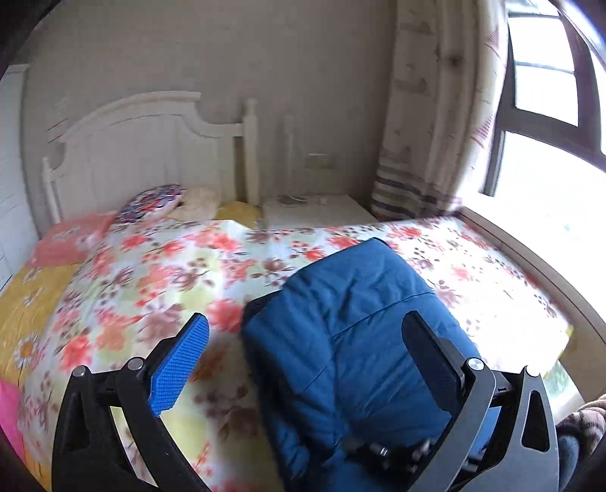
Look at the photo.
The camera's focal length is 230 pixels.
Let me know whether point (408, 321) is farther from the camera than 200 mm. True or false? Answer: false
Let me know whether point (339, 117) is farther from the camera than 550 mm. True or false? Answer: true
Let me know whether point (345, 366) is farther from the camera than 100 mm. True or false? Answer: true
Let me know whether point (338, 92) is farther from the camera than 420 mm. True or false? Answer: true
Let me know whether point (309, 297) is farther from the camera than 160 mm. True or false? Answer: true
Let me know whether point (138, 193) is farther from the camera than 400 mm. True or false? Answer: true
